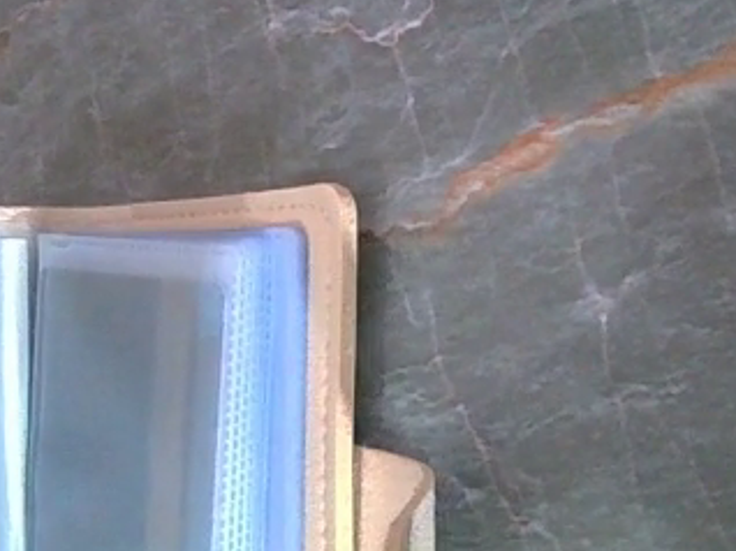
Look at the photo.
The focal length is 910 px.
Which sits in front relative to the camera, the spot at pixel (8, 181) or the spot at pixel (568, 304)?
The spot at pixel (568, 304).
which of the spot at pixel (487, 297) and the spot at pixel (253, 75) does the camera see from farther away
The spot at pixel (253, 75).
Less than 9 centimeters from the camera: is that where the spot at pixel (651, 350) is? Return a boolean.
False
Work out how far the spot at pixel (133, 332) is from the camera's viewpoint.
16.5 centimeters.
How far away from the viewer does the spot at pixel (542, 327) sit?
13.0 centimeters.
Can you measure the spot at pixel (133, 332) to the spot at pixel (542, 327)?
7.7 centimeters.
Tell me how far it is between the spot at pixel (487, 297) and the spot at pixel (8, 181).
12.8 centimeters.
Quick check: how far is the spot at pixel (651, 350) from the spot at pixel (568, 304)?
1.4 centimeters.
